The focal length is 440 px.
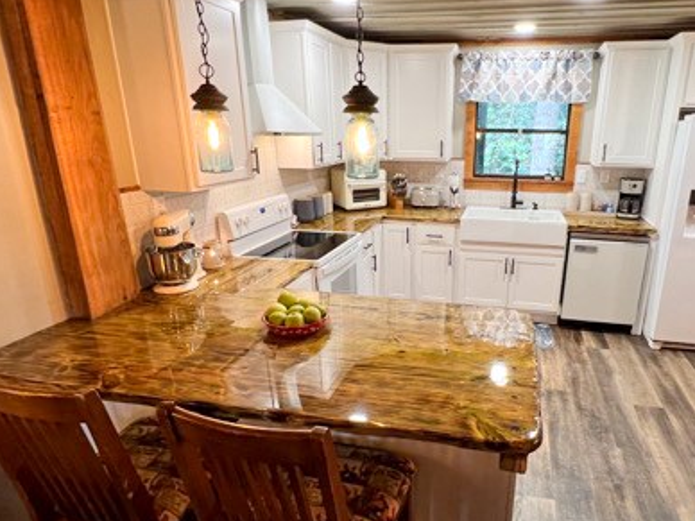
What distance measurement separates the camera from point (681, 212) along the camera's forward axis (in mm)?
2714

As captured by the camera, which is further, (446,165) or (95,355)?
(446,165)

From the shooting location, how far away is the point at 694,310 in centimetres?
285

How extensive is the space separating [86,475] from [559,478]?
1877 mm

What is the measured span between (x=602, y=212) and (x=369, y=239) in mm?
2124

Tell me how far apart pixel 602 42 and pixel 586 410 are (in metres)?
2.92

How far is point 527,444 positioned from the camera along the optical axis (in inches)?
38.8

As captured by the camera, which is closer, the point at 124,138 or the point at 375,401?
the point at 375,401

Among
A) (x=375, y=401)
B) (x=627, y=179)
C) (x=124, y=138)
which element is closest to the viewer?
(x=375, y=401)

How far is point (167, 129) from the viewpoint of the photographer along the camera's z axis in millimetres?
2022

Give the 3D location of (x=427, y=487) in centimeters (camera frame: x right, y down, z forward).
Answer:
(28, 76, 141)

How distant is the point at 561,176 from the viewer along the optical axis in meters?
3.75

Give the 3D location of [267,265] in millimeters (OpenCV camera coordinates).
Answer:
(-400, 34, 2503)

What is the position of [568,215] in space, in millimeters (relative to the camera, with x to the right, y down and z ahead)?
(1952, -389, 3560)

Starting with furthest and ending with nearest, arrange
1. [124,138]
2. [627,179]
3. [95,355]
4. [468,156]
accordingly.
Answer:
[468,156] → [627,179] → [124,138] → [95,355]

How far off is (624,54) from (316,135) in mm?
2436

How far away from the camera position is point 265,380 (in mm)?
1344

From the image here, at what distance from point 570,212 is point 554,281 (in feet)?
2.54

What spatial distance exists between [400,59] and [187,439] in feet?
11.6

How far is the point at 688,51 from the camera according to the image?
107 inches

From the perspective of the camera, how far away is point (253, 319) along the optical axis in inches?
70.8

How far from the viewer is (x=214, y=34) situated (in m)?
2.13

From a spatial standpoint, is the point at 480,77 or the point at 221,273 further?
the point at 480,77
